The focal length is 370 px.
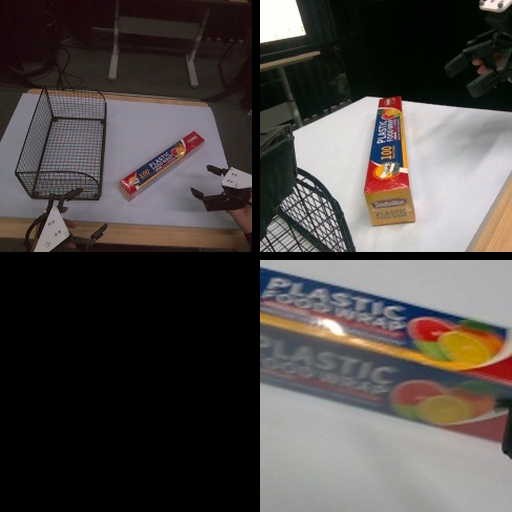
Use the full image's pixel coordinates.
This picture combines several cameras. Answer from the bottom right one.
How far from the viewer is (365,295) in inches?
9.49

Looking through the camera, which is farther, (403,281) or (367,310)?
(403,281)

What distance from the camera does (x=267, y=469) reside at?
20.0 centimetres

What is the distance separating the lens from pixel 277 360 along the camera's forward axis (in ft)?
0.721

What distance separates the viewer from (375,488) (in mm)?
214

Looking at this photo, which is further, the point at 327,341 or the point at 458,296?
the point at 458,296

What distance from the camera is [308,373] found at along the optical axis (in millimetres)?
227

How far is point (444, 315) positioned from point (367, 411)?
0.079m

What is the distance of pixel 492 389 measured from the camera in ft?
0.754

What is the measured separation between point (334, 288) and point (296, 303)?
0.107 ft

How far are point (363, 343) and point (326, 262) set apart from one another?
0.175 m

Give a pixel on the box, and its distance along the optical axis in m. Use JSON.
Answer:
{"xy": [336, 346], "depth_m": 0.210}

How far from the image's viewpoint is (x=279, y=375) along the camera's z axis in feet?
0.755

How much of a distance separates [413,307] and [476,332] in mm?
42

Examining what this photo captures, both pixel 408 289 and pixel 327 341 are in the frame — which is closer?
pixel 327 341

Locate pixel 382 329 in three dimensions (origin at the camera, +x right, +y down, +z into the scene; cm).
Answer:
(-0.3, -3.3, 22.1)

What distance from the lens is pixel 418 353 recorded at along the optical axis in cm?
21.8

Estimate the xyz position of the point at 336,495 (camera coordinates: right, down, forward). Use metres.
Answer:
(-0.027, 0.060, 0.203)
